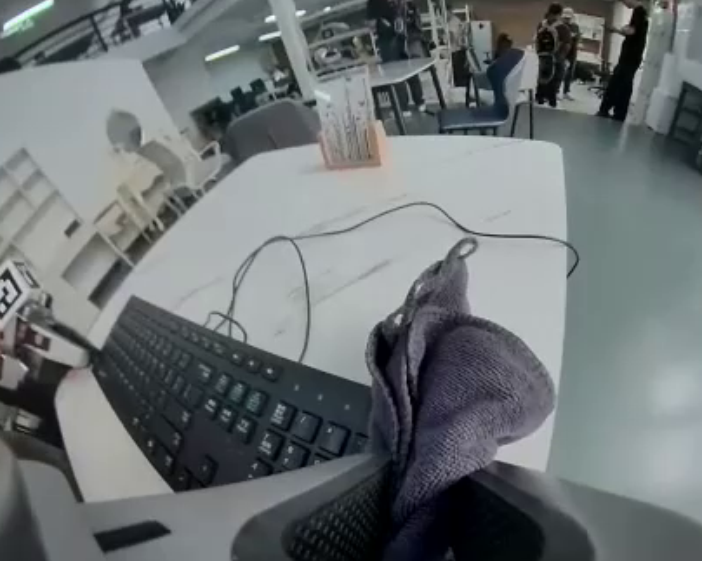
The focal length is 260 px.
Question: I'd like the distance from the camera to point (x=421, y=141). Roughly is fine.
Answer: 42cm, roughly.

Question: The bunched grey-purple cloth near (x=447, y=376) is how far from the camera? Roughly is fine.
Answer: Depth: 9cm.

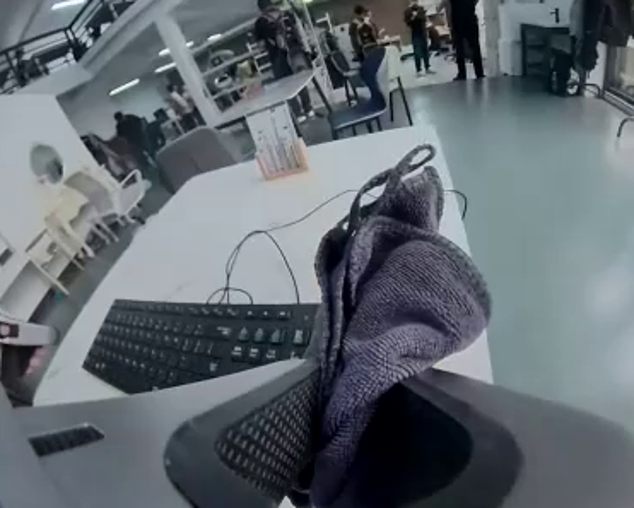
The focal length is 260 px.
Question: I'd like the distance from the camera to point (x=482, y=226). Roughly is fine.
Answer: 124cm, roughly.

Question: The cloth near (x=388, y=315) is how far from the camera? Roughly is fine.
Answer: Depth: 9cm.

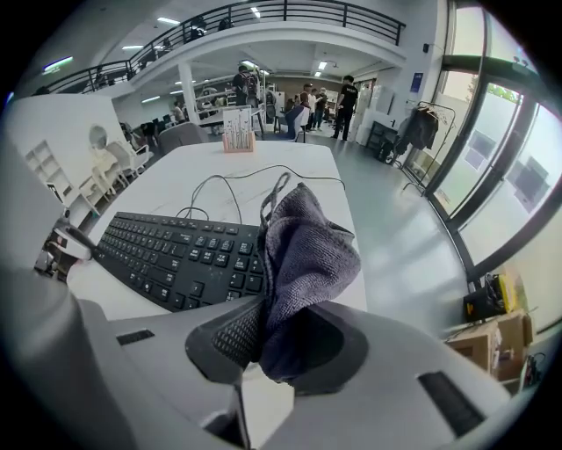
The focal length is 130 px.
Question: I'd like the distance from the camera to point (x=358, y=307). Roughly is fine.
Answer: 13cm, roughly.

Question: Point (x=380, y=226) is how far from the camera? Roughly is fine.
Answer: Depth: 128cm.

